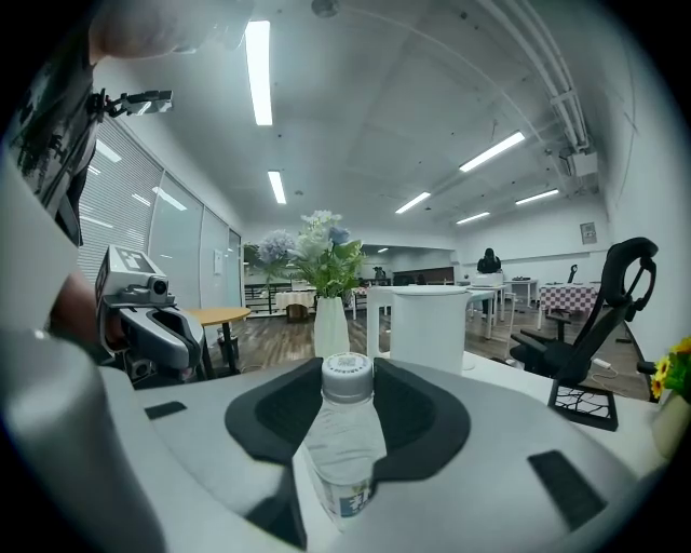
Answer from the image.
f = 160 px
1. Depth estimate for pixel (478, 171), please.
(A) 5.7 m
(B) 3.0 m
B
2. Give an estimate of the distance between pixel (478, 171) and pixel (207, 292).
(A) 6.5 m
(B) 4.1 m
A
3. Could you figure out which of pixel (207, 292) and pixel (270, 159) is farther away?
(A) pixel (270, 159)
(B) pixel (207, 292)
A
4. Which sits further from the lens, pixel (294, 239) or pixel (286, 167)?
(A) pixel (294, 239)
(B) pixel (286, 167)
B
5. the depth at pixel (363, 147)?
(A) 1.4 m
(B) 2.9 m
B
